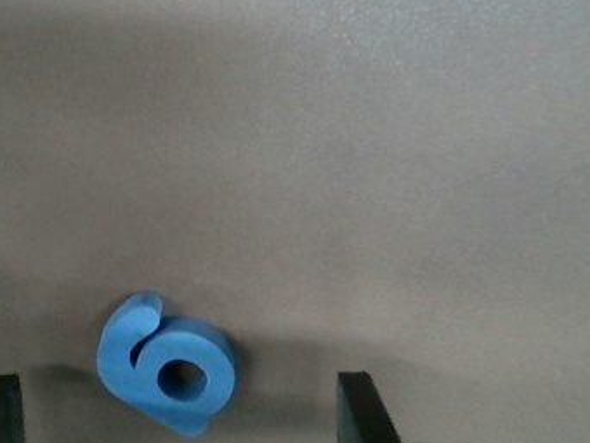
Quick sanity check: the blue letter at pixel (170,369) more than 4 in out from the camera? Yes.
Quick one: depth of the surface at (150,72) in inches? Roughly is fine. 5 in.
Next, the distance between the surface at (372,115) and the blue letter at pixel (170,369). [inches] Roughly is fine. 3 in.
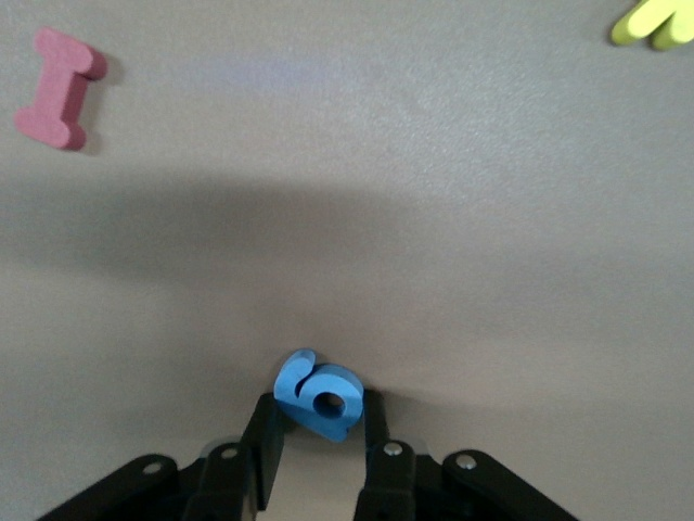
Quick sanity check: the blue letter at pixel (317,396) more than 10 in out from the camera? No.
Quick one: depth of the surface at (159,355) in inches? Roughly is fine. 6 in.
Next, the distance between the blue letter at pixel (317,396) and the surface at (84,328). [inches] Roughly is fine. 3 in.
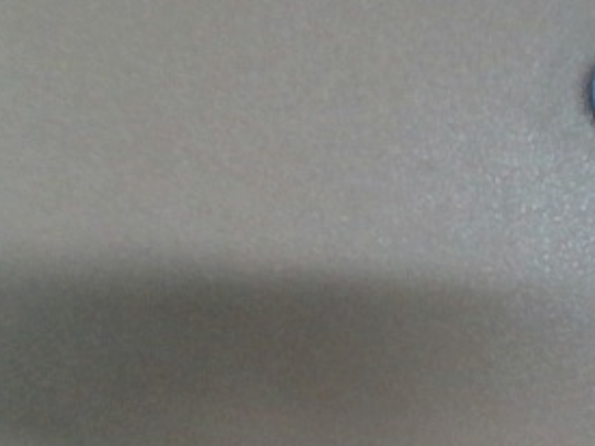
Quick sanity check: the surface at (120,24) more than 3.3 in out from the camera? Yes.
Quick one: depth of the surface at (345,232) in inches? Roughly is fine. 6 in.
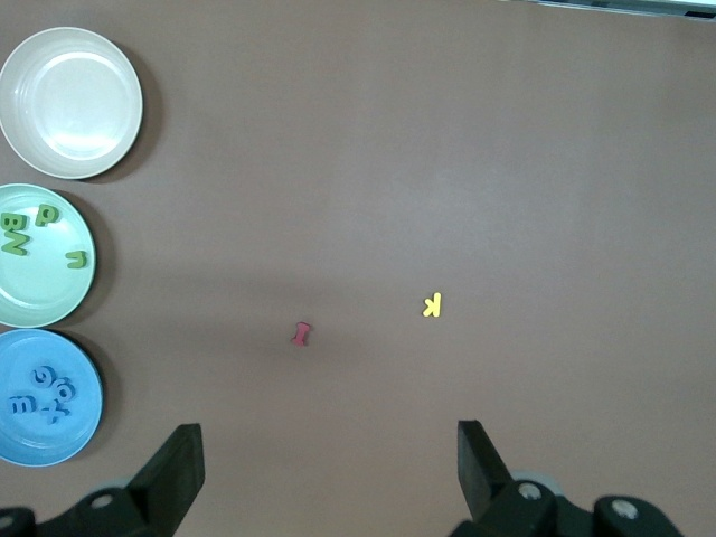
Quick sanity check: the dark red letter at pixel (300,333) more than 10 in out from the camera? Yes.
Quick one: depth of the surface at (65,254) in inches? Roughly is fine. 24 in.
